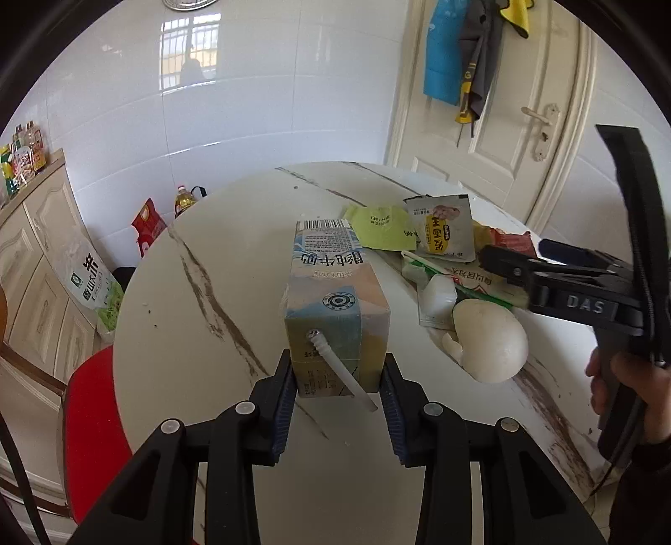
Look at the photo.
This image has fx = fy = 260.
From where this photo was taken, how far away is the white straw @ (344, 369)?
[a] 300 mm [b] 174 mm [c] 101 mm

c

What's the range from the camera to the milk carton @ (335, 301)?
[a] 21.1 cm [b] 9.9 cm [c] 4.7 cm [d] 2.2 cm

b

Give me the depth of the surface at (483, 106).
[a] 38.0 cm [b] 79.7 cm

b

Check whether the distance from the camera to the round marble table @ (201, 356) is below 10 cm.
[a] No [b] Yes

a

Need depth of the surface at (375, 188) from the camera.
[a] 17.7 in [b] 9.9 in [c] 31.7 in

a

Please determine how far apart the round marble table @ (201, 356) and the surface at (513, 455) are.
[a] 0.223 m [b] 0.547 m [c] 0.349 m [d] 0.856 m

a

